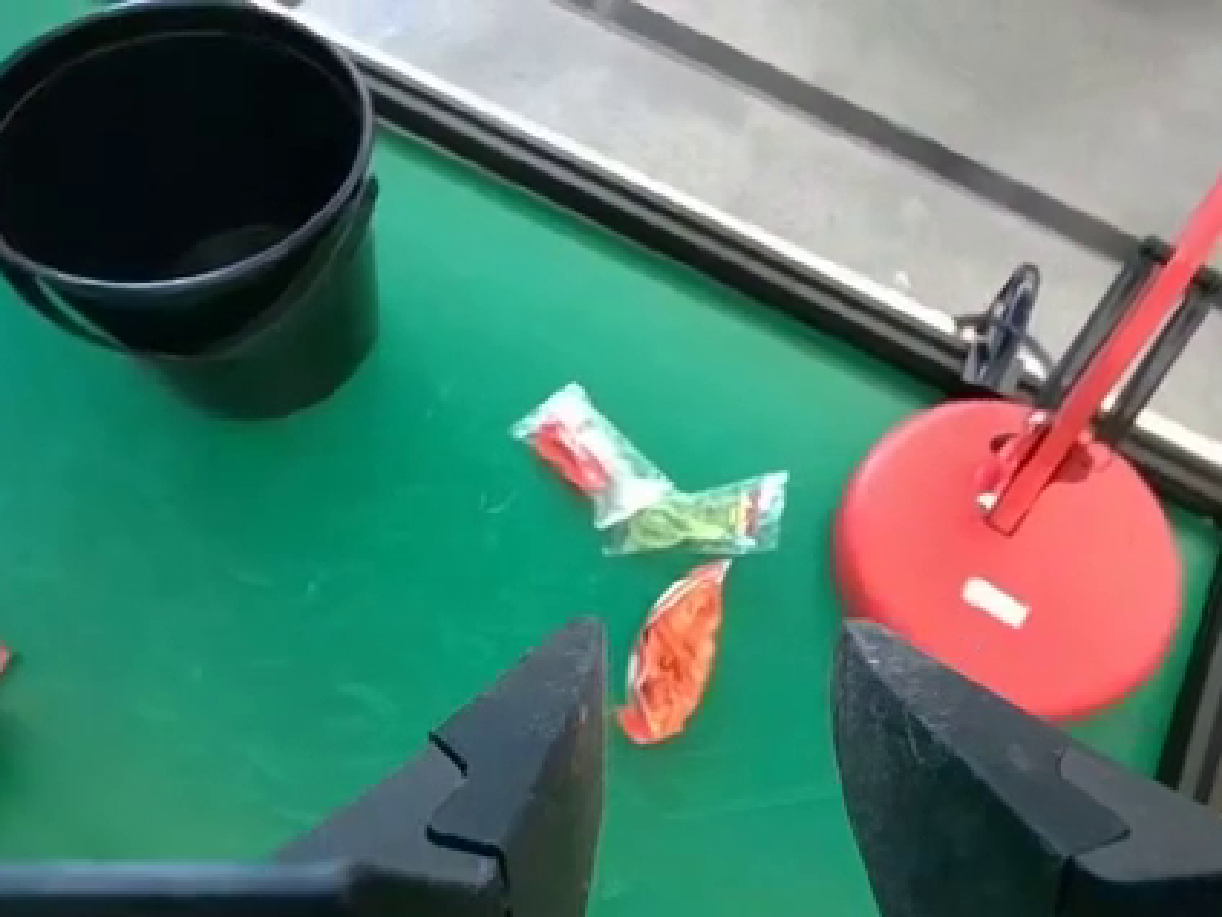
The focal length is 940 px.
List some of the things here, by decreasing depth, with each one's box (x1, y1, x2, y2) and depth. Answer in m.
1. red candy packet: [510, 384, 674, 528]; 0.428 m
2. green wrapped candy: [605, 473, 787, 557]; 0.405 m
3. red round base: [833, 401, 1182, 721]; 0.382 m
4. orange candy wrapper: [617, 559, 729, 744]; 0.371 m

